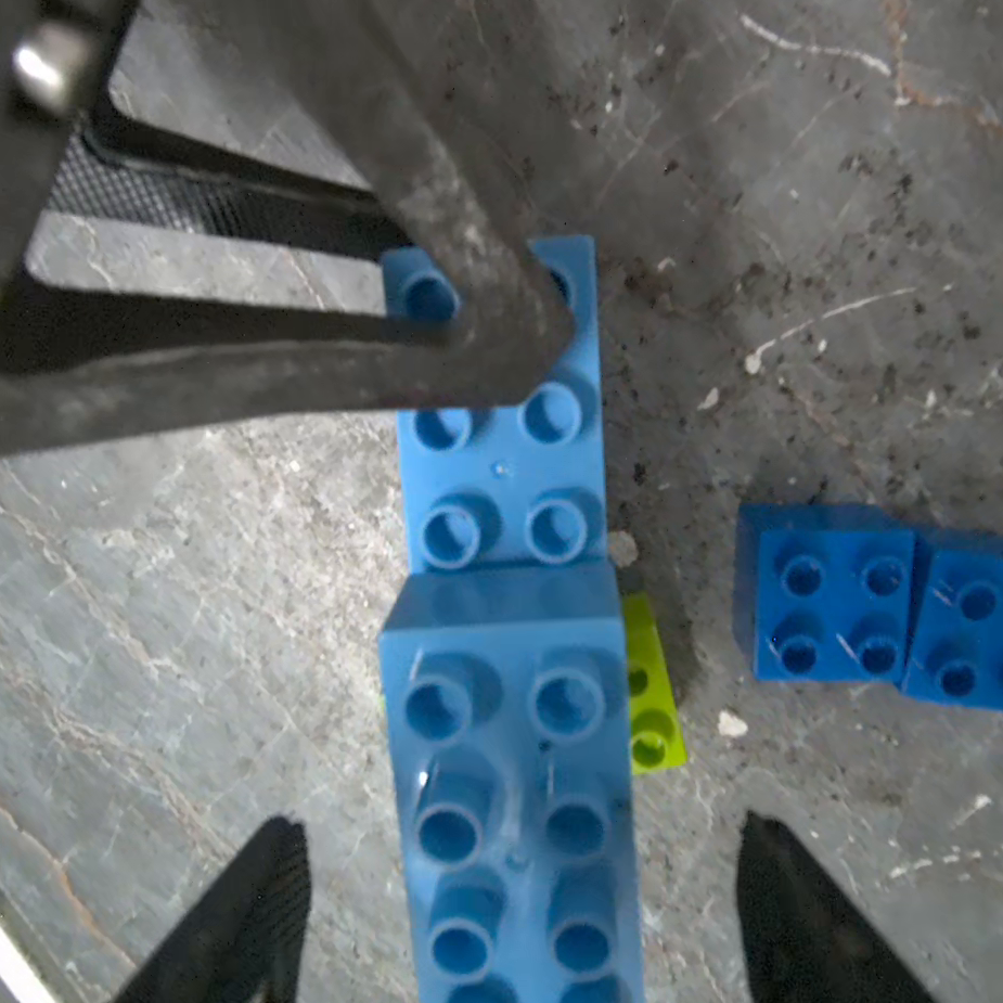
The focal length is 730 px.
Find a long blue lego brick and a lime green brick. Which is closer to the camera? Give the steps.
Long blue lego brick: pixel (501, 643), depth ≈ 8.9 cm
Lime green brick: pixel (653, 716), depth ≈ 15.9 cm
Comparison: 8.9 < 15.9
Answer: long blue lego brick
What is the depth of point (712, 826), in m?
0.19
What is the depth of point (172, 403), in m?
0.08
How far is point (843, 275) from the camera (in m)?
0.16
